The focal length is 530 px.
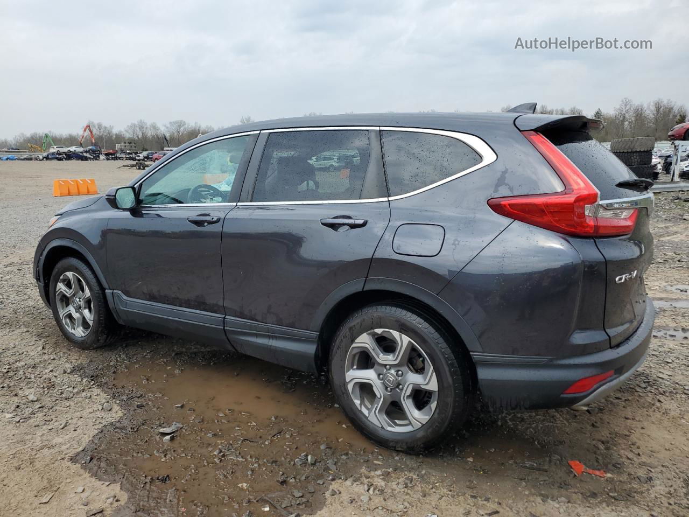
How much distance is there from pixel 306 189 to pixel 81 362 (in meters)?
2.45

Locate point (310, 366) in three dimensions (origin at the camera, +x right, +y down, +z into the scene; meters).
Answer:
(-0.20, 0.64, 3.12)

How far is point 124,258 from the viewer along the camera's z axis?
3.95 m

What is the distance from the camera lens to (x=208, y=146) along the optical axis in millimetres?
3738

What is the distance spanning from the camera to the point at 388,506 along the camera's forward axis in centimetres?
246

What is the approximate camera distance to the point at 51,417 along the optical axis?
332cm

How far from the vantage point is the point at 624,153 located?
1310 centimetres

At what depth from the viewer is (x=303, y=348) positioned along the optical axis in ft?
10.2

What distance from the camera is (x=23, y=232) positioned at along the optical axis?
1069cm

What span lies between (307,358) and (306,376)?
0.89m

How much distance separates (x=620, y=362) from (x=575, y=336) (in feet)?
1.06

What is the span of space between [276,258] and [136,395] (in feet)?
4.86

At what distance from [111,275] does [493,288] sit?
9.82ft

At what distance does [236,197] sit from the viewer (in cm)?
342

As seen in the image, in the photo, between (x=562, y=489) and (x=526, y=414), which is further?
(x=526, y=414)

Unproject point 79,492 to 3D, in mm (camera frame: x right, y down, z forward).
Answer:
(-1299, 1146, 2586)

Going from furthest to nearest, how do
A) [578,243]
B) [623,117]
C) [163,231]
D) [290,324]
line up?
[623,117], [163,231], [290,324], [578,243]

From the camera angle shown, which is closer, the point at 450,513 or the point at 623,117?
the point at 450,513

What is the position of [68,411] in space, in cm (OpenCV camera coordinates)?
(-178, 98, 340)

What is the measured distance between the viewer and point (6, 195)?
68.0 ft

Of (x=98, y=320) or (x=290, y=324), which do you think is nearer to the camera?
(x=290, y=324)

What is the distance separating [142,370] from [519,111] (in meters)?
3.22

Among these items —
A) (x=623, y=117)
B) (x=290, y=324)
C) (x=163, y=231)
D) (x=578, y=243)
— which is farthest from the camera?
(x=623, y=117)
